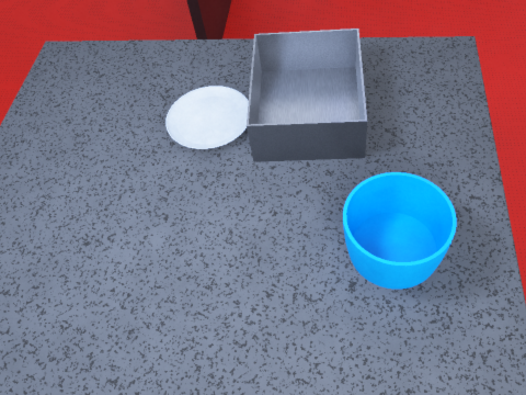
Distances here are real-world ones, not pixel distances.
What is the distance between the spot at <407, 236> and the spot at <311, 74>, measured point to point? ~356 mm
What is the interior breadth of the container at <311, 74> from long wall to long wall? ~165 mm
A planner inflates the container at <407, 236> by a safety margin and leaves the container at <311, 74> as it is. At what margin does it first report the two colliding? ~92 mm
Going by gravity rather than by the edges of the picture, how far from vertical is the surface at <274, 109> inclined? ~90 deg
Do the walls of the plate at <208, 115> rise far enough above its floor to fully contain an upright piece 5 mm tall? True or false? true
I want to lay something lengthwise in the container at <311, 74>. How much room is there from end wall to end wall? ~200 mm
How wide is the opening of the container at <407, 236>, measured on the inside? ~128 mm
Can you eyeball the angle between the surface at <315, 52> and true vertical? ~0 deg
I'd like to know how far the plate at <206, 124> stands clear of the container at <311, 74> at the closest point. ~7 mm
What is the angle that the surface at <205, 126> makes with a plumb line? ~90 deg
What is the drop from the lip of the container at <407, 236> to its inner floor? ~76 mm
